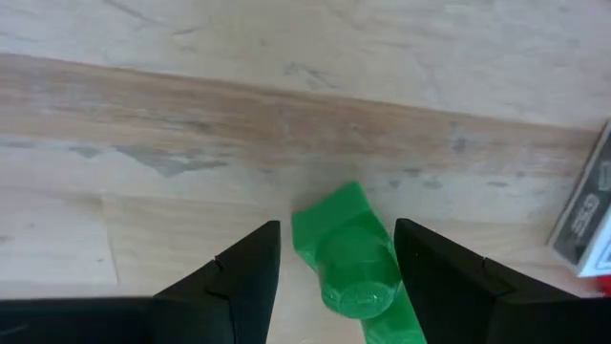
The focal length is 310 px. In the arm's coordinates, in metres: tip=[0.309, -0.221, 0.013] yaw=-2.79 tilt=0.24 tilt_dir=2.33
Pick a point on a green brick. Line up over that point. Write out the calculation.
Green brick: at (352, 263)
Spot straight below the gripper: (336, 229)
Gap right in the image: about 0.003 m
Gap up in the image: about -0.001 m
Image right, in the arm's axes = (cos(yaw), sin(yaw)) = (cos(-2.79), sin(-2.79)) = (-0.939, -0.344)
Image up, in the arm's axes = (-sin(yaw), cos(yaw)) = (0.344, -0.939)
Move = gap right * image right + gap up * image up = 0.003 * (-0.939, -0.344) + (-0.001) * (0.344, -0.939) = (-0.003, 0.000) m
Target = tip + move = (0.309, -0.221) + (-0.003, 0.000) = (0.306, -0.221) m
Length of the move = sqrt((-0.003)^2 + 0.000^2) = 0.003 m
Lined up before moving (within 0.02 m)? 0.003 < 0.02, so yes
